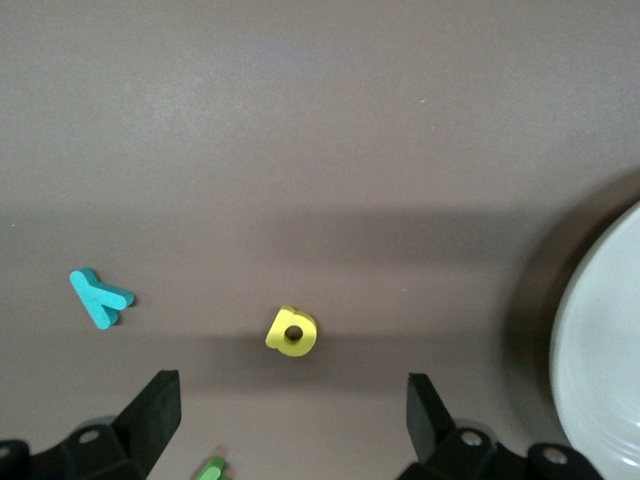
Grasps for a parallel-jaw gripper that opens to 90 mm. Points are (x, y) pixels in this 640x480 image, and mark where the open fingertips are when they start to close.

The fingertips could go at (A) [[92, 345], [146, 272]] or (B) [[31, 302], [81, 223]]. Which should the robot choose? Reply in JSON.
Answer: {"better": "A", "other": "misses"}

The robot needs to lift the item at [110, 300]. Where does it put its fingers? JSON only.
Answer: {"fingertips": [[50, 243], [145, 344]]}

